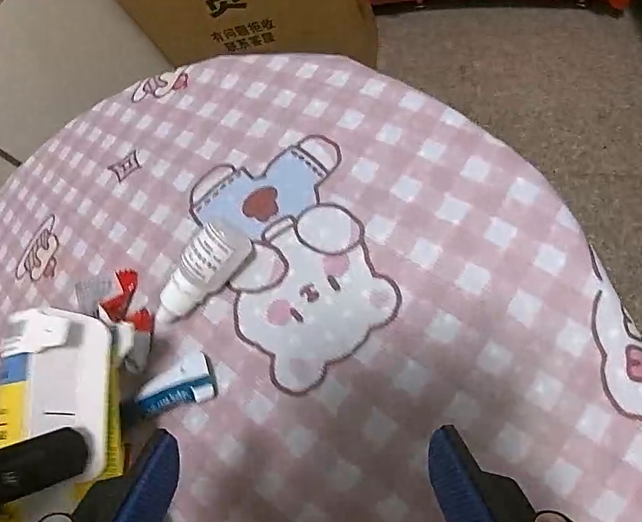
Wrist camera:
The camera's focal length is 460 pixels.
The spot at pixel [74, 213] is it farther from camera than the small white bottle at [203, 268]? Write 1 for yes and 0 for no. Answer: 1
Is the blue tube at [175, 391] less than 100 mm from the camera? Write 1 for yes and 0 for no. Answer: 0
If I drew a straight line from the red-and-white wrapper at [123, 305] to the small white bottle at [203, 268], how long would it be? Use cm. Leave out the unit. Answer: 5.9
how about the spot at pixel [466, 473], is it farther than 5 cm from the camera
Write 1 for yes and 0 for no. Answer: 1
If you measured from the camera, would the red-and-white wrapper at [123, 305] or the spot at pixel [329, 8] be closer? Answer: red-and-white wrapper at [123, 305]
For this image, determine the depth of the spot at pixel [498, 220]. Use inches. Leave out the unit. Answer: 7.5
